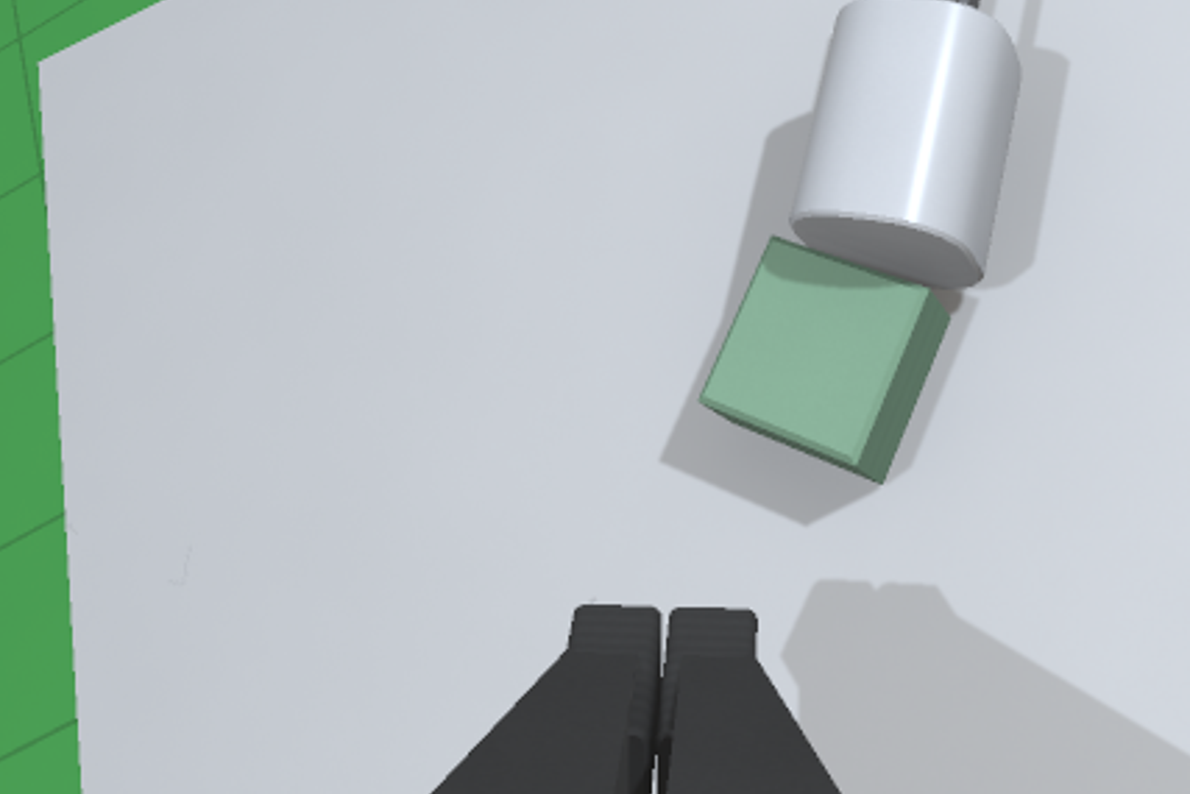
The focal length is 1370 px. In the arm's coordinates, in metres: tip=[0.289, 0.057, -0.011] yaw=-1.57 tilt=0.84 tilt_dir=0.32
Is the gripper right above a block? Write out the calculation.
Block: pixel (826, 357)
Spot straight below the gripper: (783, 670)
Error right in the picture ≈ 0.011 m
Error up in the picture ≈ 0.043 m
Picture right, in the arm's axes = (cos(yaw), sin(yaw)) = (cos(-1.57), sin(-1.57)) = (0.001, -1.000)
Picture up, in the arm's axes = (-sin(yaw), cos(yaw)) = (1.000, 0.001)
Move = error right × picture right + error up × picture up = 0.011 × (0.001, -1.000) + 0.043 × (1.000, 0.001) = (0.043, -0.011) m
New position = tip + move = (0.289, 0.057) + (0.043, -0.011) = (0.332, 0.046) m
Length of the move = √(0.043² + (-0.011)²) = 0.044 m
Lined up (within 0.02 m)? 0.044 ≥ 0.02, so no
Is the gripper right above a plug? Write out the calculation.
Plug: pixel (912, 126)
Spot straight below the gripper: (783, 670)
Error right in the picture ≈ 0.028 m
Error up in the picture ≈ 0.072 m
Picture right, in the arm's axes = (cos(yaw), sin(yaw)) = (cos(-1.57), sin(-1.57)) = (0.001, -1.000)
Picture up, in the arm's axes = (-sin(yaw), cos(yaw)) = (1.000, 0.001)
Move = error right × picture right + error up × picture up = 0.028 × (0.001, -1.000) + 0.072 × (1.000, 0.001) = (0.072, -0.028) m
New position = tip + move = (0.289, 0.057) + (0.072, -0.028) = (0.361, 0.029) m
Length of the move = √(0.072² + (-0.028)²) = 0.077 m
Lined up (within 0.02 m)? 0.077 ≥ 0.02, so no
